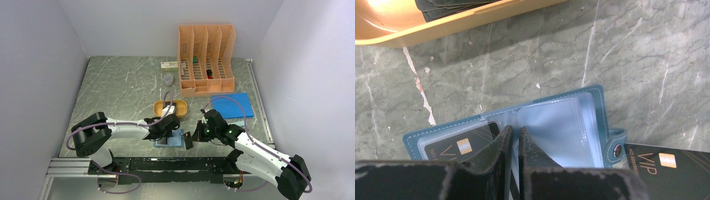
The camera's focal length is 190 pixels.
- the card holder at pixel (597, 102) forward distance from tips along the approach axis: 0.024 m
- L/R of the card holder at pixel (597, 102) w.r.t. gripper: right
- side offset from the gripper to the credit card at pixel (673, 170): 0.106 m to the right
